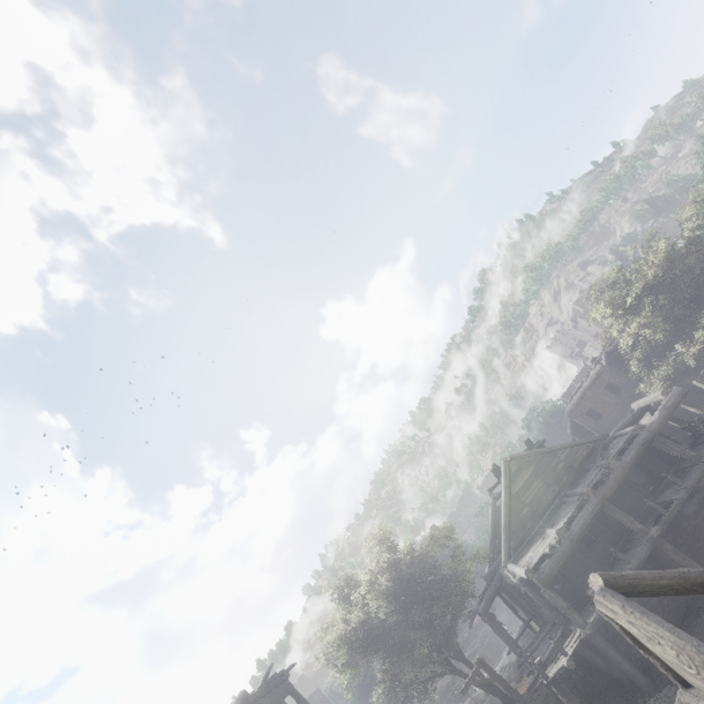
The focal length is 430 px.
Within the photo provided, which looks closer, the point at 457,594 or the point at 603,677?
the point at 603,677

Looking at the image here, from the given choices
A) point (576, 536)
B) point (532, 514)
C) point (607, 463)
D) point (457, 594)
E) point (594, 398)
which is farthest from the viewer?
point (594, 398)

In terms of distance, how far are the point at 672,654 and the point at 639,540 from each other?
1448cm

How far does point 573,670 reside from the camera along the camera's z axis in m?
22.5

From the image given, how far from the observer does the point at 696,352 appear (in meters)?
23.8

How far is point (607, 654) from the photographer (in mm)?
16298

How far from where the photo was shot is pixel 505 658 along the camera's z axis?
35.3 m

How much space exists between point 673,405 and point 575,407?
11.1 metres

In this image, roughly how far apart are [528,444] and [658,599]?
822 cm

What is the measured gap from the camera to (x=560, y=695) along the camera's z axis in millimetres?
16044

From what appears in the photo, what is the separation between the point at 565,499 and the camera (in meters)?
20.8

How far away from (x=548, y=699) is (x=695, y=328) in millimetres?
22591

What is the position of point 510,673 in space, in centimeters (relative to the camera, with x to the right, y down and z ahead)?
(1170, 2385, 3204)

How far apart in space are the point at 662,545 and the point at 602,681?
23.3ft

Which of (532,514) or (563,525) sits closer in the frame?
(563,525)

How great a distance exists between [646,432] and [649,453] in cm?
227

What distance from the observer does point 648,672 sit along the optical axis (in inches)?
680

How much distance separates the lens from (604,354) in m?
31.4

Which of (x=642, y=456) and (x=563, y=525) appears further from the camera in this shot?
(x=642, y=456)

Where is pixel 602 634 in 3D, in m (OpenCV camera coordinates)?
(10.52, 11.93, 18.35)

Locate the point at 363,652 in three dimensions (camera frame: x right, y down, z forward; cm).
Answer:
(69, 1835, 2621)

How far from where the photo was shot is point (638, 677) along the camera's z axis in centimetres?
1576

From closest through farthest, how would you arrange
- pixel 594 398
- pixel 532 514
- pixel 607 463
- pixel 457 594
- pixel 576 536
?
pixel 576 536 < pixel 607 463 < pixel 532 514 < pixel 457 594 < pixel 594 398
